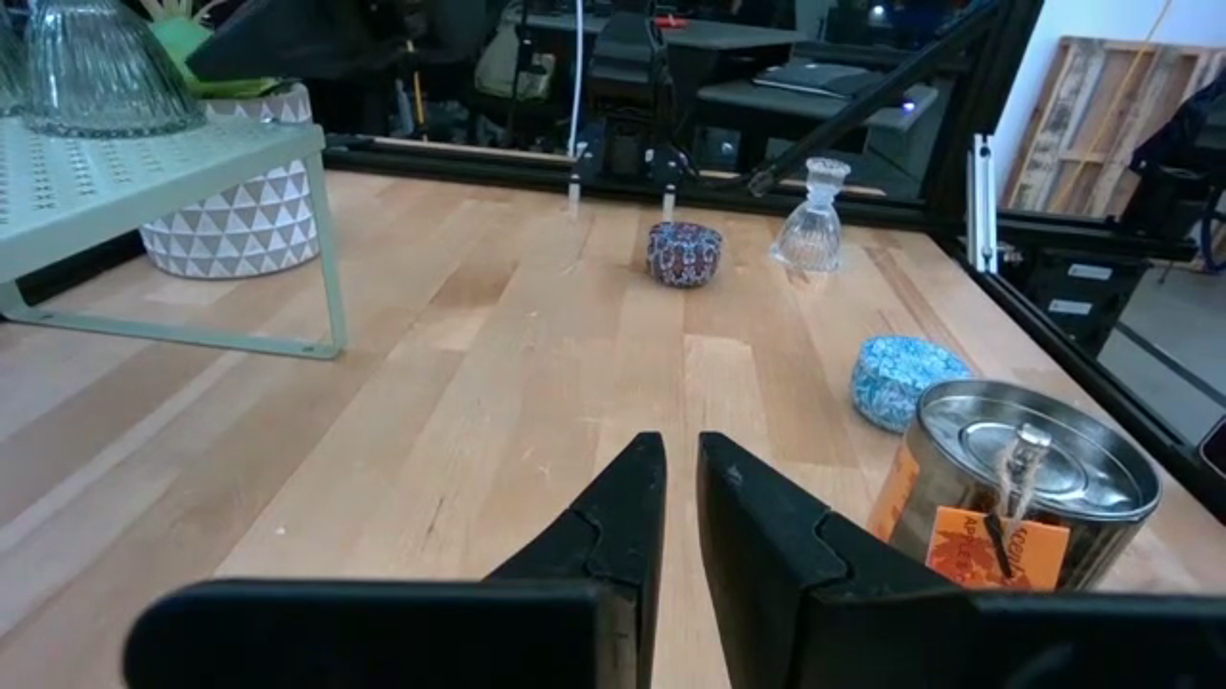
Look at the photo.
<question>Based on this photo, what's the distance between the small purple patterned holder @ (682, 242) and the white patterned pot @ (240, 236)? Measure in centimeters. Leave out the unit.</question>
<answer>33.6</answer>
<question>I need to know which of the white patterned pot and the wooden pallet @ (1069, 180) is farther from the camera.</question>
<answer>wooden pallet</answer>
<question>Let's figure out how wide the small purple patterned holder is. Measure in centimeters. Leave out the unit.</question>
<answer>5.8</answer>
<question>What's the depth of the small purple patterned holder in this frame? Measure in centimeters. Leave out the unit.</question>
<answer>50.8</answer>
